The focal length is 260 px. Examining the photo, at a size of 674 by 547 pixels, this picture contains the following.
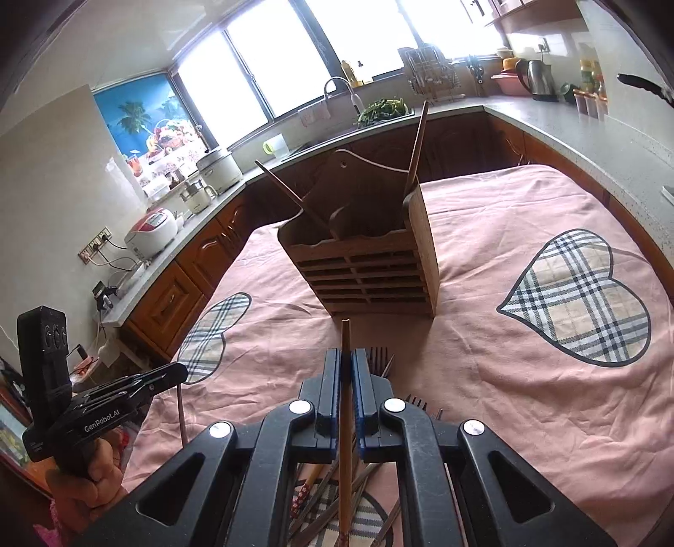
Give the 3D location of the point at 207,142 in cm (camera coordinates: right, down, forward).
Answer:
(-128.7, -138.7, 193.3)

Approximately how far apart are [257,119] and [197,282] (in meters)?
1.578

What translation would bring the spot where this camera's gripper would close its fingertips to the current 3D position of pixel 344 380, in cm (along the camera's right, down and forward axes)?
(0.0, 0.5, -1.7)

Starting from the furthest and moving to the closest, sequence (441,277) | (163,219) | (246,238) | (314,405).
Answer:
1. (246,238)
2. (163,219)
3. (441,277)
4. (314,405)

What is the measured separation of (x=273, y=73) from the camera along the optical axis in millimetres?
1484

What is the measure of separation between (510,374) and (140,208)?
6.293ft

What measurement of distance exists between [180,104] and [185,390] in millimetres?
2560

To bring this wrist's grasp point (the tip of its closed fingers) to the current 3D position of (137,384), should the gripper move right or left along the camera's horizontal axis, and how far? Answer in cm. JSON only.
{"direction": "left", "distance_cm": 16.0}

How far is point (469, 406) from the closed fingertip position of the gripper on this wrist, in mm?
139

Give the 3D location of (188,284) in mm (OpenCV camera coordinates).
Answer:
(-722, -19, 1069)

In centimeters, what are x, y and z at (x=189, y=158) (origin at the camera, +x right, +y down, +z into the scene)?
(-132.5, -112.7, 175.7)

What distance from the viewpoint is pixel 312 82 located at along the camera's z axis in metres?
1.512

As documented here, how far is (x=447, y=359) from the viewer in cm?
23.2

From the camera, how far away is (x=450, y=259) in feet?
1.054

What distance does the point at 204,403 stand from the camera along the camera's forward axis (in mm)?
306

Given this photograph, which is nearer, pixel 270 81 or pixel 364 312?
pixel 364 312

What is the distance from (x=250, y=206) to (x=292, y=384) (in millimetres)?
1451

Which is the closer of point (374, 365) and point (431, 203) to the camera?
point (374, 365)

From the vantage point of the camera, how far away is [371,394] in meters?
0.086

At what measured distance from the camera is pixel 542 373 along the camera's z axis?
17.1cm

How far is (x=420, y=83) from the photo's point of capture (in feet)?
3.587

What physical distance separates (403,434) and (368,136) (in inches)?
51.90

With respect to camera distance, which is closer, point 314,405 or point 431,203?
point 314,405

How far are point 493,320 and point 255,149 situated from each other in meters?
2.165

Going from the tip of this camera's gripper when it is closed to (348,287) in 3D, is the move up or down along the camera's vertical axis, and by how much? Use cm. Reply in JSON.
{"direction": "up", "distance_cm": 3.8}

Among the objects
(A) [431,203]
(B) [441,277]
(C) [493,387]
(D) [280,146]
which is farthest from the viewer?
(D) [280,146]

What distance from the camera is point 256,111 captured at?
1.737 meters
